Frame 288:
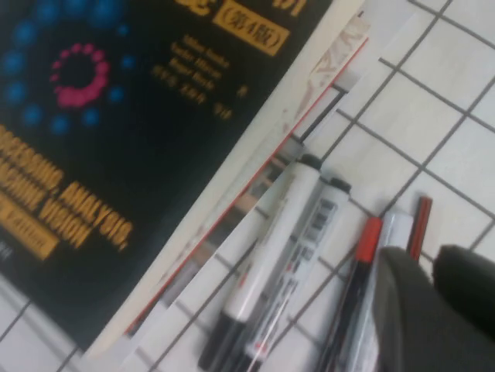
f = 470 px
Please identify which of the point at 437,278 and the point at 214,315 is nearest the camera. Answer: The point at 437,278.
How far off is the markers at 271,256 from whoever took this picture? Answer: Roughly 28.3 cm.
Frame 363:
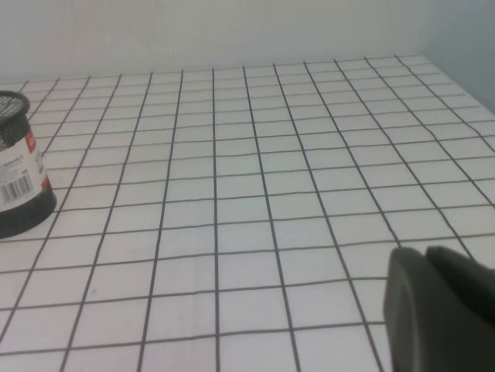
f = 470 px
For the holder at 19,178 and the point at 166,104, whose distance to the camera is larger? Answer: The point at 166,104.
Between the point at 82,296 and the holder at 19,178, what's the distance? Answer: Roughly 12.2 cm.
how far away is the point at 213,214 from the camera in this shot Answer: Roughly 42.3 cm.
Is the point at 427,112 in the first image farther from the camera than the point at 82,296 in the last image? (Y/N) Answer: N.
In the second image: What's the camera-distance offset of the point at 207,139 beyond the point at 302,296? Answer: Roughly 21.4 cm.
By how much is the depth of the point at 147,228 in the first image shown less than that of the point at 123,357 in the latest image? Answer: 4.8 cm.
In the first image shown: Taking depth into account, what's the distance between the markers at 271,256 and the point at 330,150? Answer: Roughly 7.7 cm.
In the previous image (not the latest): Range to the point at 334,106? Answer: Roughly 30.2 cm.
